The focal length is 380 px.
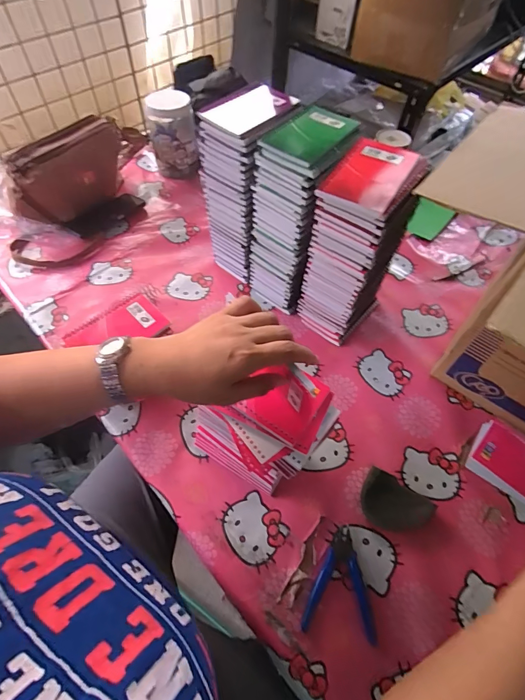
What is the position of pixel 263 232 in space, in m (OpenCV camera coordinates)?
(0.001, -0.185, 0.591)

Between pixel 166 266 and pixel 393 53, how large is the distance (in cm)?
69.1

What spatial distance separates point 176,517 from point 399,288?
55.2 cm

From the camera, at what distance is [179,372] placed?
12.56 inches

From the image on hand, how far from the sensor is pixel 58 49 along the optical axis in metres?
0.738

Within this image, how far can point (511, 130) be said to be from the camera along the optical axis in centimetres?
48.8

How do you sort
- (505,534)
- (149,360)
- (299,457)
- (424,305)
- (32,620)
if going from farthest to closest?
(424,305), (505,534), (299,457), (149,360), (32,620)

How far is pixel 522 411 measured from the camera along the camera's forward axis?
545 millimetres

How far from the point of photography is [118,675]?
205 millimetres

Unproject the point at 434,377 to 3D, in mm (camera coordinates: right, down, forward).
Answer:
(282, 44, 620)

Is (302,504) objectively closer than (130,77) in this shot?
Yes

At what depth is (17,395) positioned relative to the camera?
33.3 cm

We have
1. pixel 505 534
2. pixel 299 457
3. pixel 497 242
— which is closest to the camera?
pixel 299 457

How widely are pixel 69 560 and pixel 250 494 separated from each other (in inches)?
11.83

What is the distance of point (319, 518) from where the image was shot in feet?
1.654

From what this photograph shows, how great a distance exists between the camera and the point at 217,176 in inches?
22.59

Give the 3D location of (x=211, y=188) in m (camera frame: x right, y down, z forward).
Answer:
(-0.082, -0.261, 0.604)

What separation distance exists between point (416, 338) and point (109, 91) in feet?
2.862

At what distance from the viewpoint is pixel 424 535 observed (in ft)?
1.631

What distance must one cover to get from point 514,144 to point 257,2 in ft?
3.066

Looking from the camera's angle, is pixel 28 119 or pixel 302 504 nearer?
pixel 302 504

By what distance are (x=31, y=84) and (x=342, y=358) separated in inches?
32.01

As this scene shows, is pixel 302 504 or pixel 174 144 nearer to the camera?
pixel 302 504
